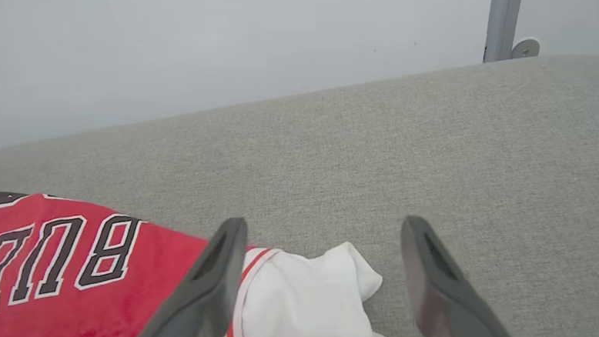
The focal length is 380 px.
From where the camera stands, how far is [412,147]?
1.073ft

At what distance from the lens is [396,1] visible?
1.641ft

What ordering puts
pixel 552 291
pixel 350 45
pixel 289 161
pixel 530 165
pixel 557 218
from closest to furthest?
1. pixel 552 291
2. pixel 557 218
3. pixel 530 165
4. pixel 289 161
5. pixel 350 45

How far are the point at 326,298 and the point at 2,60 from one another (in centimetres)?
58.7

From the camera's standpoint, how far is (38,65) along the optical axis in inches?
21.50

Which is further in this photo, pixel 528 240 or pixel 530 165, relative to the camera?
pixel 530 165

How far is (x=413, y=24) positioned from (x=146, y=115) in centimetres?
42.2

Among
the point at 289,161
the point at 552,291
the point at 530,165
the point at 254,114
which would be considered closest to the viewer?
the point at 552,291

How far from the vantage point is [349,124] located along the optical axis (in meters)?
0.369

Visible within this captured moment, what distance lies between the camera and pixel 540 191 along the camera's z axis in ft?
0.888

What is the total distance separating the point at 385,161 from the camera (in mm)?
320

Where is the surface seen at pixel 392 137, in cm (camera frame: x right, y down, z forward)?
(8.3, -2.8, 34.1)

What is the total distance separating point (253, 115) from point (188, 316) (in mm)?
351

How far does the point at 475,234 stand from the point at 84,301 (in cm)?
24.9

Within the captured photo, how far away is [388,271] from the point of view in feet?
0.821

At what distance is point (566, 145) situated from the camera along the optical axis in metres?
0.299

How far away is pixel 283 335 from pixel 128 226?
0.131 m

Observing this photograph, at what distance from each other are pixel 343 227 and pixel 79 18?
457 mm

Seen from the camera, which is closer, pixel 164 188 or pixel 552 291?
pixel 552 291

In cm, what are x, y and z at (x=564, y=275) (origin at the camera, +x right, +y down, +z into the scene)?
(16.1, 6.6, 22.6)

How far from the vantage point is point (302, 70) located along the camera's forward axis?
563 mm

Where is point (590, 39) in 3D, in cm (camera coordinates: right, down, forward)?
(49.1, -21.7, 61.3)

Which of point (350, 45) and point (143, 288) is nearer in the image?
point (143, 288)
